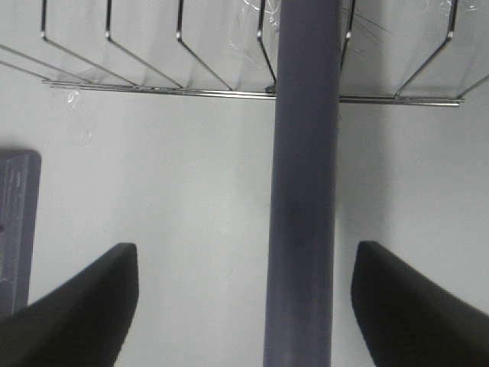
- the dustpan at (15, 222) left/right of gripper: Left
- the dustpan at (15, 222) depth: 0.32 m
